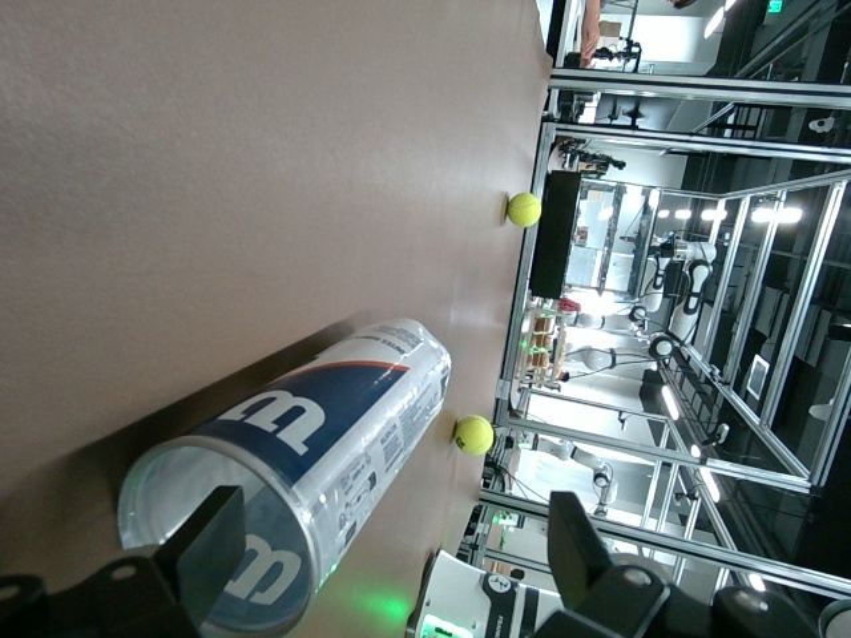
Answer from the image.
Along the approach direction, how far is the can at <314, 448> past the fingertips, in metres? approx. 0.019 m
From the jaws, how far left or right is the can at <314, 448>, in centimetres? left: 3.0 cm
